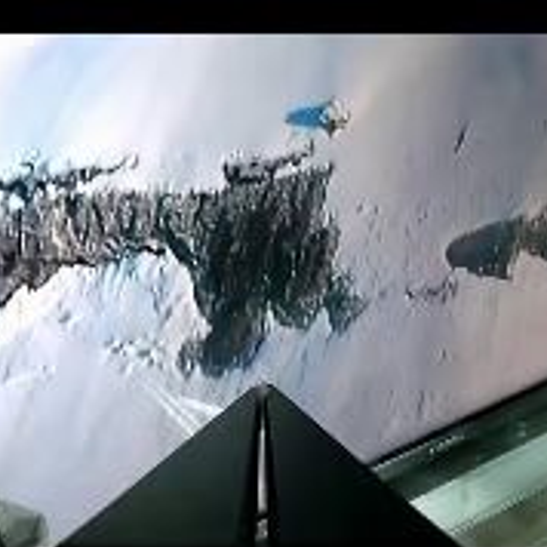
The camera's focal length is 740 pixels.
camera depth of pixel (514, 164) (centimeters): 46.9
true distance pixel (536, 182) to pixel (192, 345) (centimeters): 25.3
pixel (367, 84) vs pixel (493, 453) farther: pixel (493, 453)
pixel (164, 99) depth estimate (centimeters): 35.2
closer to viewer pixel (536, 182) vs pixel (361, 188): pixel (361, 188)
true distance pixel (493, 453) to pixel (164, 99) (centimeters): 33.4
range to pixel (192, 345) (centimeters): 38.0
